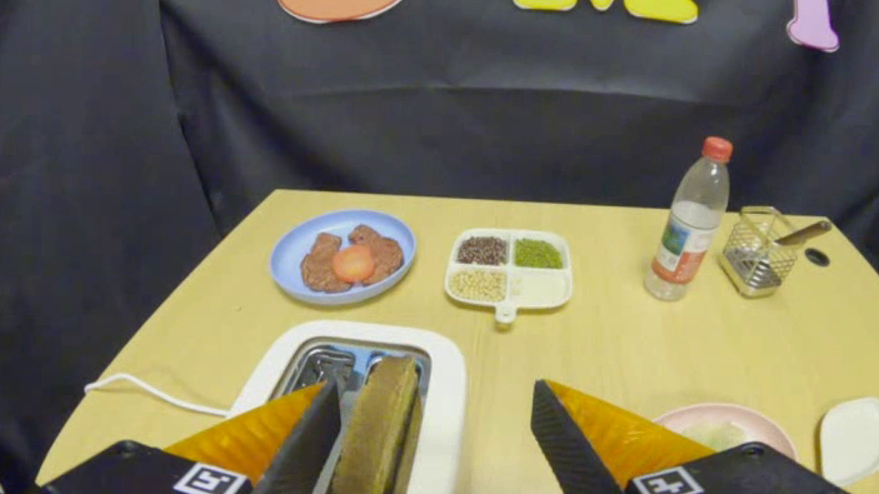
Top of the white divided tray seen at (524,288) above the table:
1.6cm.
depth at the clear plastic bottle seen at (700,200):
38.2cm.
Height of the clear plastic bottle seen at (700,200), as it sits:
23.3cm.
